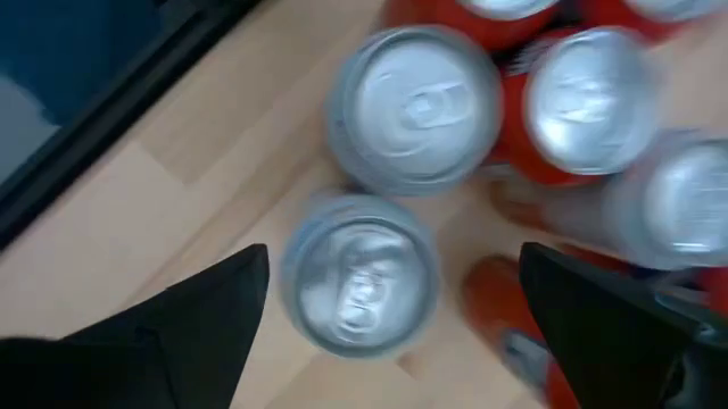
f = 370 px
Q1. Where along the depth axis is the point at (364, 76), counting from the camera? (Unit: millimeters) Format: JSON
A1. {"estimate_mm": 123}

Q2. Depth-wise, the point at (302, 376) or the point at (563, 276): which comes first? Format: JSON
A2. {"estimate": "point at (563, 276)"}

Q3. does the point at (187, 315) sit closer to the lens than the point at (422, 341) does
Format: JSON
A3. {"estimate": true}

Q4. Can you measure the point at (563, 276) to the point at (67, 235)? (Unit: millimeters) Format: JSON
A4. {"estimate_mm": 273}

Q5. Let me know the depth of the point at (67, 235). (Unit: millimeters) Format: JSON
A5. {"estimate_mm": 229}

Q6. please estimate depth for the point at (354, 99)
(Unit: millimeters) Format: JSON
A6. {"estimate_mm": 122}

